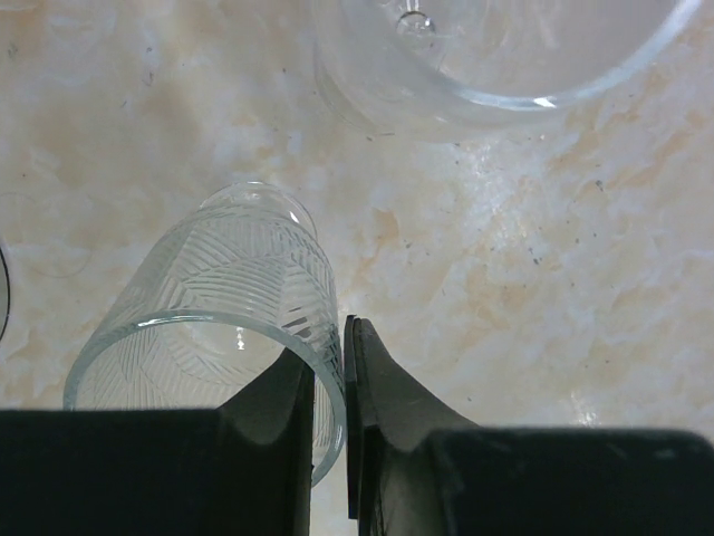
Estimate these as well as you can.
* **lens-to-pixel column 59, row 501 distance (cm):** 3.0
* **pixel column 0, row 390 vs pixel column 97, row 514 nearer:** pixel column 97, row 514
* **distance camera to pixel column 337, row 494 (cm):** 31.1
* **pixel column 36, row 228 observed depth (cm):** 25.0
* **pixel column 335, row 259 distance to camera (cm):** 26.6
